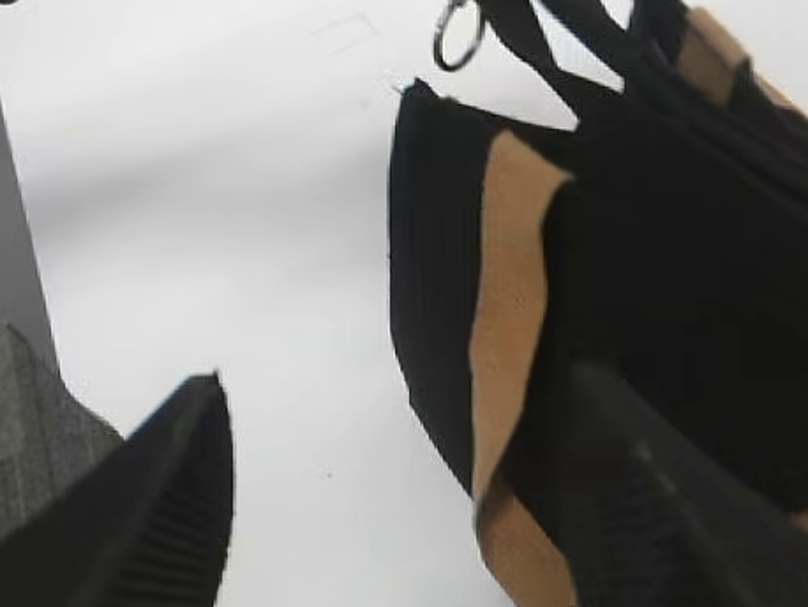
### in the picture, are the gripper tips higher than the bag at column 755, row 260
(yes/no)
No.

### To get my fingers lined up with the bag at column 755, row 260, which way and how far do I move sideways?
Around 8.6 cm right.

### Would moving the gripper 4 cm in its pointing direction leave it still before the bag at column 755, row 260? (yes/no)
yes

